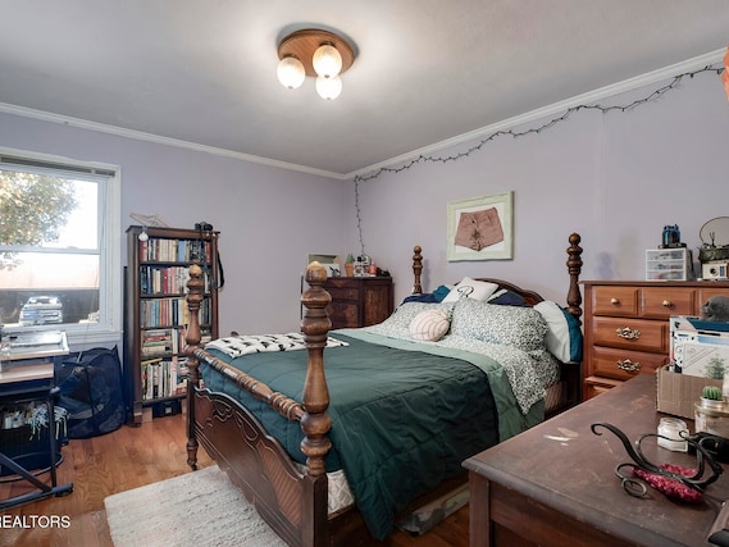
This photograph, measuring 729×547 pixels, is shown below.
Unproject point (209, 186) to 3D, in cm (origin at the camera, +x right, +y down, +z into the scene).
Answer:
(-158, -89, 397)

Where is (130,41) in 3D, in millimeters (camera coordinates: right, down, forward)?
(-1281, -1268, 2132)

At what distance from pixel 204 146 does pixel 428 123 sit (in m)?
2.21

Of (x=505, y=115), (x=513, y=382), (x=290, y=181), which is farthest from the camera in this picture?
(x=290, y=181)

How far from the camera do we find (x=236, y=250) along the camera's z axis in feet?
13.6

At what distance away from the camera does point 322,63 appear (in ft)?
6.83

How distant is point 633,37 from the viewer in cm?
212

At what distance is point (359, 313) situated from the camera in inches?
157

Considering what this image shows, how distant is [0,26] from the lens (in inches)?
78.7

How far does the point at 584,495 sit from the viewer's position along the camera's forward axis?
642 millimetres

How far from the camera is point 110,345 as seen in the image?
3.47 metres

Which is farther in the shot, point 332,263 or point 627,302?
point 332,263

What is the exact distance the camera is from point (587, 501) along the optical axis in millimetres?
625

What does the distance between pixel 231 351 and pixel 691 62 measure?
127 inches

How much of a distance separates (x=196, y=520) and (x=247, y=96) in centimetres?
264

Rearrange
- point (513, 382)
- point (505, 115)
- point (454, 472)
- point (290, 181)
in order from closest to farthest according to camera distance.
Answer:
point (454, 472) → point (513, 382) → point (505, 115) → point (290, 181)

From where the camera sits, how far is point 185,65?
2.37 meters

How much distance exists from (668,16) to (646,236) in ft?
4.14

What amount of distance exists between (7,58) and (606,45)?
347 cm

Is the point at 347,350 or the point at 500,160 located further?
the point at 500,160

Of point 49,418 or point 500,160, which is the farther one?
point 500,160

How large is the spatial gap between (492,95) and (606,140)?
86 cm

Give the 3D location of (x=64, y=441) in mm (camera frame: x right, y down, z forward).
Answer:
(-2129, 1190, 2770)
